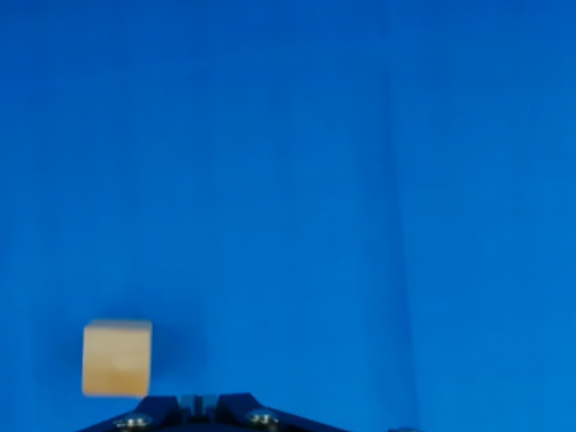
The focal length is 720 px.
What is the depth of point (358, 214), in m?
0.352
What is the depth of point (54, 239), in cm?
35.4
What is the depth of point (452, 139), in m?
0.350
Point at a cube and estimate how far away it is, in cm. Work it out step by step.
Location: (118, 340)
Opposite edges: (117, 321), (117, 396)
Span in pixels = 396 - 321 = 75 px
Actual span ≈ 3.3 cm
Depth = focal length · actual span / span in pixels = 720 · 3.3 / 75 = 31.7 cm
